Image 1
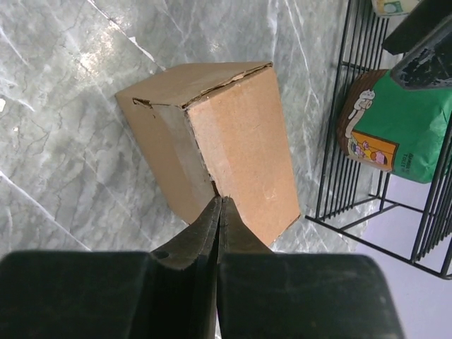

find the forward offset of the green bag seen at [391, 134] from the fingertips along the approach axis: 14.6 centimetres
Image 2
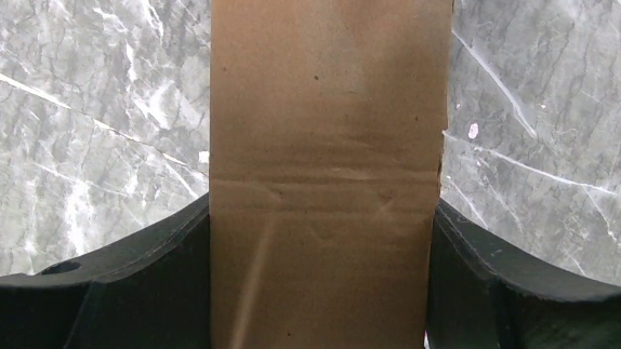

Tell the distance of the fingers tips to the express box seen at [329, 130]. 4.5 centimetres
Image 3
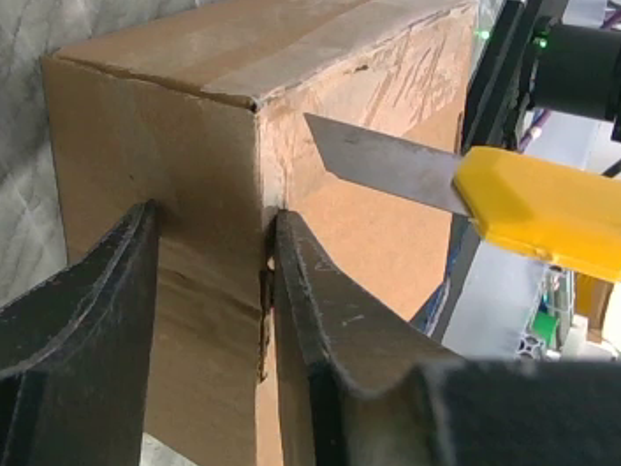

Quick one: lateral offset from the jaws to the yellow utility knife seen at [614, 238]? right by 6.5 centimetres
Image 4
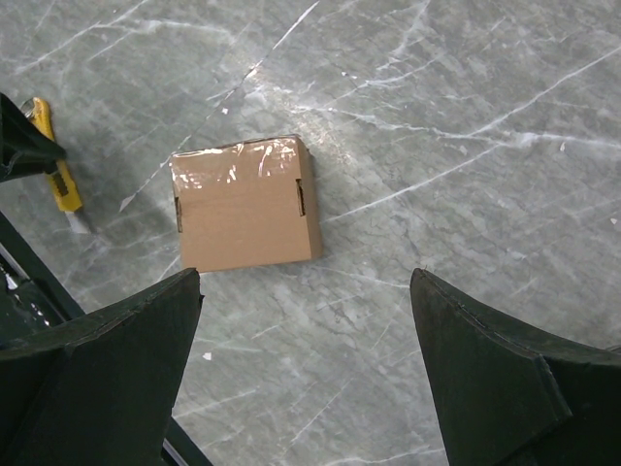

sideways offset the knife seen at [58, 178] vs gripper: left by 26.9 centimetres
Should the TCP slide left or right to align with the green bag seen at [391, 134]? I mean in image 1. right
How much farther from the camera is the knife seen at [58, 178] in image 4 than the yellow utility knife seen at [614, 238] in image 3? 28.9 centimetres
